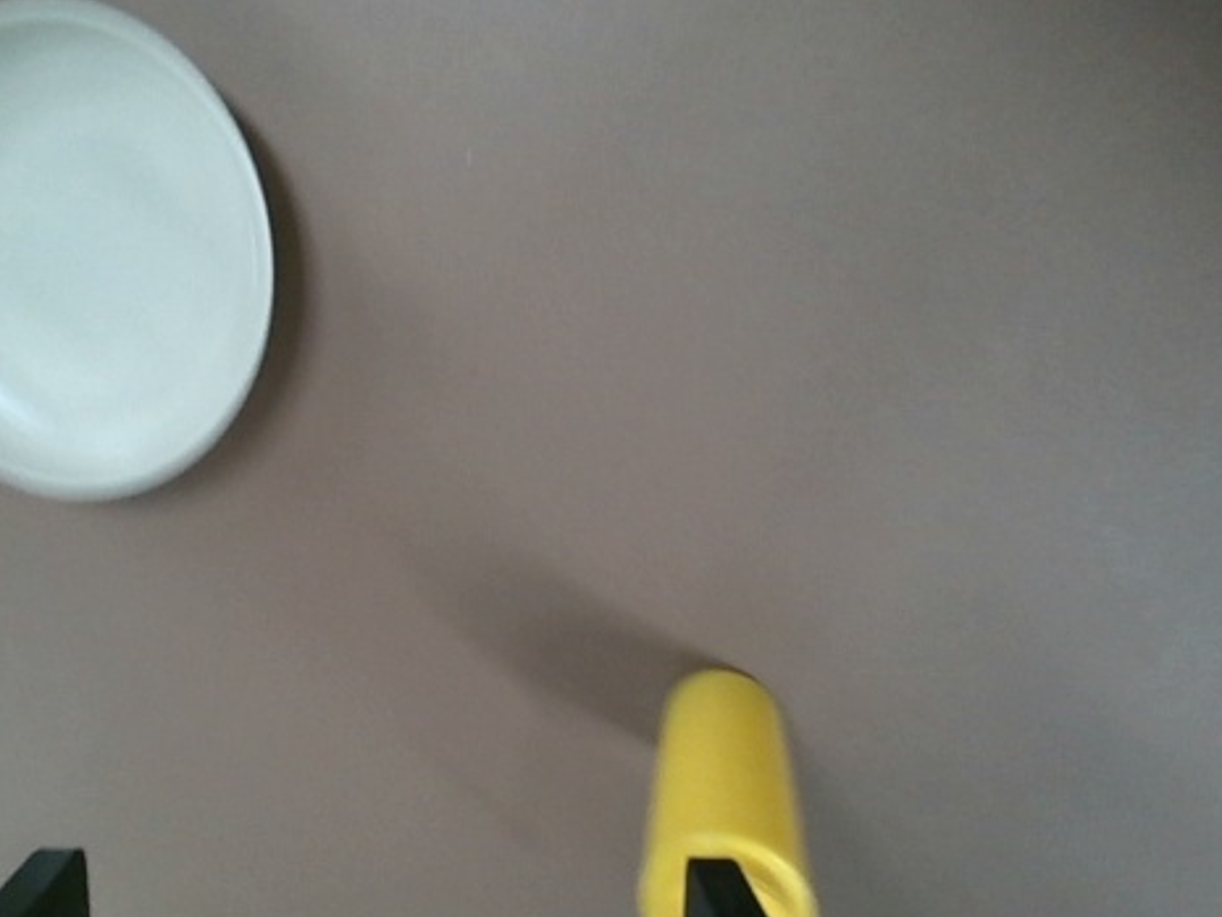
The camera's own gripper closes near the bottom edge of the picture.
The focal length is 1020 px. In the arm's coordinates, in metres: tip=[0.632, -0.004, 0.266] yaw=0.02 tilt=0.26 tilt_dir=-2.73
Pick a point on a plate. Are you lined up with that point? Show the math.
Plate: at (64, 222)
Spot straight below the gripper: (585, 518)
Gap right in the picture ≈ -0.226 m
Gap up in the picture ≈ 0.123 m
Picture right, in the arm's axes = (cos(yaw), sin(yaw)) = (cos(0.02), sin(0.02)) = (1.000, 0.020)
Picture up, in the arm's axes = (-sin(yaw), cos(yaw)) = (-0.020, 1.000)
Move = gap right × picture right + gap up × picture up = -0.226 × (1.000, 0.020) + 0.123 × (-0.020, 1.000) = (-0.228, 0.118) m
Target = tip + move = (0.632, -0.004) + (-0.228, 0.118) = (0.404, 0.114) m
Distance to move = √((-0.228)² + 0.118²) = 0.257 m
Lined up (within 0.02 m)? 0.257 ≥ 0.02, so no
